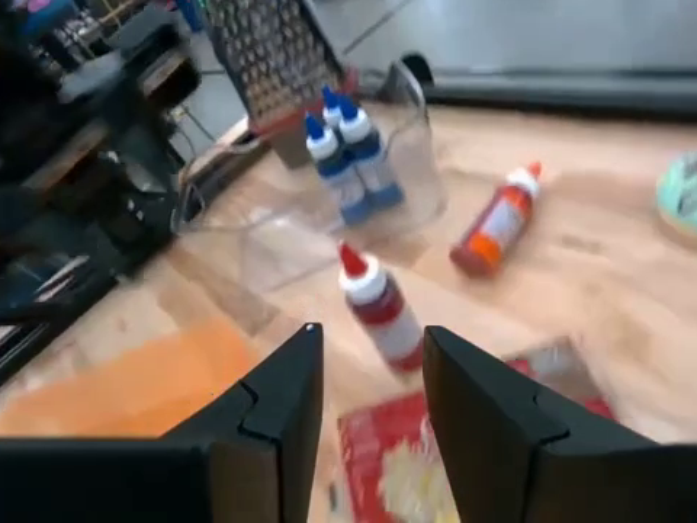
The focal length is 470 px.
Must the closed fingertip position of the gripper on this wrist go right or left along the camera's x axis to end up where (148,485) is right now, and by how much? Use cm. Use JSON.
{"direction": "left", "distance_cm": 2.2}

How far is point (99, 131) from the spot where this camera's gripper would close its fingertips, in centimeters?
21.3

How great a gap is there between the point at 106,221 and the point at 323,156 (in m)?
0.348

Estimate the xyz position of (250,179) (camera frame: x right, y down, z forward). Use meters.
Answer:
(-0.142, -0.118, 0.680)

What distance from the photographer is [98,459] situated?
0.113 feet

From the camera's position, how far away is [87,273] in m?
0.645

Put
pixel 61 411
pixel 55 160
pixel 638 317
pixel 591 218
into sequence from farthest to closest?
pixel 61 411
pixel 591 218
pixel 638 317
pixel 55 160

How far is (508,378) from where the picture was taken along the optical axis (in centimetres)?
7.8

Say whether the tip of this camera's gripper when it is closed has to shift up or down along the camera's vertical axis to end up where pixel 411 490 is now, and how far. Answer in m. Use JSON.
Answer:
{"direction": "down", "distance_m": 0.114}

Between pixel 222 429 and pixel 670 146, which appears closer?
pixel 222 429

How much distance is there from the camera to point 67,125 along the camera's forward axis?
243 millimetres

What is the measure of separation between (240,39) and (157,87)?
0.302 metres

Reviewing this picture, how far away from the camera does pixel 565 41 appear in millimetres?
2428

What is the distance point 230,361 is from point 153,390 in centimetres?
10.5

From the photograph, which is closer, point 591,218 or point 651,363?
point 651,363

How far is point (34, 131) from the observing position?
0.236m

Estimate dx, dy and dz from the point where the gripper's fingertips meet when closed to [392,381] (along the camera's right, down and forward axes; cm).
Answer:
(2.6, 6.9, 24.2)

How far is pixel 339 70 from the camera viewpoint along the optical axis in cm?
57.2

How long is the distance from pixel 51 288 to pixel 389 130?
55.2 centimetres

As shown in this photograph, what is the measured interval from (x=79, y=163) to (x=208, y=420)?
244 millimetres

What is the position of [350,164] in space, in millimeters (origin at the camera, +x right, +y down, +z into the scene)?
(1, -93, 459)

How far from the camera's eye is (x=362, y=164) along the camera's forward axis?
0.460 meters

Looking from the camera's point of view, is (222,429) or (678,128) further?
(678,128)

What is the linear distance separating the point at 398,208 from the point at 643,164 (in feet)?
0.702

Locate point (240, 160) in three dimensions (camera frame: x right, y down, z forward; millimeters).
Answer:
(-165, -153, 715)

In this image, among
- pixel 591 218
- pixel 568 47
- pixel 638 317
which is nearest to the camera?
pixel 638 317

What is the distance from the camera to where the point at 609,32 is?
2311mm
